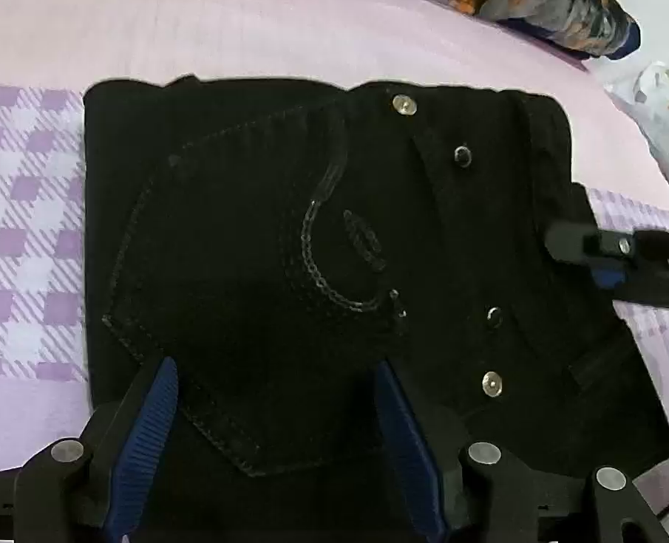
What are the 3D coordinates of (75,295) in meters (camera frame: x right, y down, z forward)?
(-0.089, 0.009, 0.140)

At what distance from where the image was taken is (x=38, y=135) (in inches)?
6.30

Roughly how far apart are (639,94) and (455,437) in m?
0.96

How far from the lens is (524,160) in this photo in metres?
0.20

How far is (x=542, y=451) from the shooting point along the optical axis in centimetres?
17.1

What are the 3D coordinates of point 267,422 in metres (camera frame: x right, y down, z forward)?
(-0.019, 0.045, 0.129)

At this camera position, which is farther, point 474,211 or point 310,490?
point 474,211

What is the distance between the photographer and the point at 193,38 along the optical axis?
232 millimetres

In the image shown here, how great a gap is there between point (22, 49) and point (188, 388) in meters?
0.20

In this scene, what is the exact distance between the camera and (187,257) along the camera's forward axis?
13.7cm

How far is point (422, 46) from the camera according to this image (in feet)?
1.12

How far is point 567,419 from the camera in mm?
182

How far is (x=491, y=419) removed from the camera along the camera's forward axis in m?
0.16

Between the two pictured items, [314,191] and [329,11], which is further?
[329,11]

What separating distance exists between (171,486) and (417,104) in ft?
0.55

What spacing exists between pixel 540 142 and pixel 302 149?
0.12 metres

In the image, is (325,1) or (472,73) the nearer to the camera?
(325,1)

